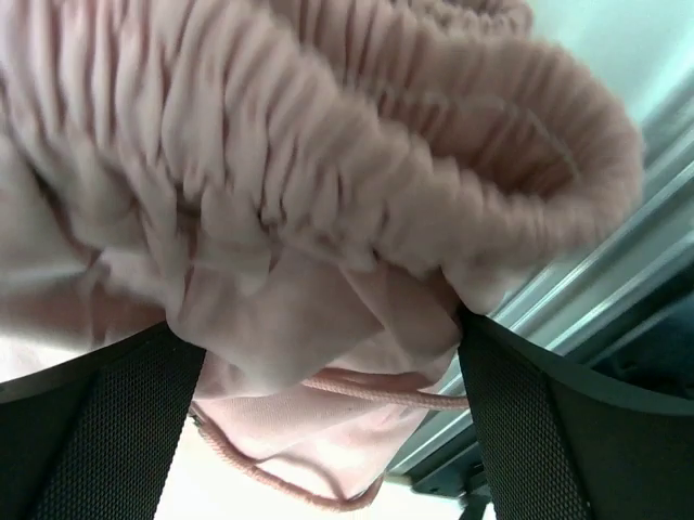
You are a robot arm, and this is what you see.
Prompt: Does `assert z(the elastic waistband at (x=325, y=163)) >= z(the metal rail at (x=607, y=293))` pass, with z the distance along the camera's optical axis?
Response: No

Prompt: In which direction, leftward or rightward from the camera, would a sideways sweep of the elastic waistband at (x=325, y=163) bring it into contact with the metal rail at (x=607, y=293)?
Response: Rightward

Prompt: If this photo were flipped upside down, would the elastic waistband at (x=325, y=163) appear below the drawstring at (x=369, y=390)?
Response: Yes

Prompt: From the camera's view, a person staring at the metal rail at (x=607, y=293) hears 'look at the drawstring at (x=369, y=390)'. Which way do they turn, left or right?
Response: Left

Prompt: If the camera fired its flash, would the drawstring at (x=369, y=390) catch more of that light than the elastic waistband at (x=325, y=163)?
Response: No

